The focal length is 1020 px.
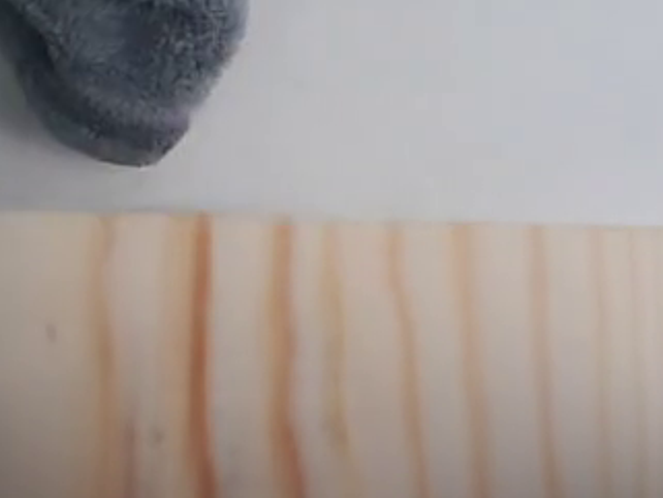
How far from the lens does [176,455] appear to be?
0.08 m

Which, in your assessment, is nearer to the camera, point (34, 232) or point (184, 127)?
point (34, 232)

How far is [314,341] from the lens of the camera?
0.08 meters

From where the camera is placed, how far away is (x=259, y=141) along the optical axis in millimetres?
307

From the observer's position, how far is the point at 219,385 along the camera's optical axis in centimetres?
7.7

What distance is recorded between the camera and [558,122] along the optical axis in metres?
0.31

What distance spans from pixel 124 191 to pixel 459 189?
0.10 meters

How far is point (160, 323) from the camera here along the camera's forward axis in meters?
0.08

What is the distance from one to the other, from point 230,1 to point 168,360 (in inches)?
8.57

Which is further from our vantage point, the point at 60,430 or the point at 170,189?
the point at 170,189

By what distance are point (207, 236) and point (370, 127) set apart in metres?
0.23

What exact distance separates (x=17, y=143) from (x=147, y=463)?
0.805 feet

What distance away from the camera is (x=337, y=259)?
0.267 ft

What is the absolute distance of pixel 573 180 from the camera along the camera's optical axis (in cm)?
31.1

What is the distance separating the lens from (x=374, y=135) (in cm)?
30.9

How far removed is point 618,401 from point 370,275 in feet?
0.07

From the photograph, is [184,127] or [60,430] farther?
[184,127]

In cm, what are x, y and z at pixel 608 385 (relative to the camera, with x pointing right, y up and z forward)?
(2.3, -1.1, 8.2)

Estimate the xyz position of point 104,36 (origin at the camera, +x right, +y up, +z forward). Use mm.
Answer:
(-61, 58, 280)

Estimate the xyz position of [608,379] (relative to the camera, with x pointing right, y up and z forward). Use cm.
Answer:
(2.3, -1.1, 8.2)
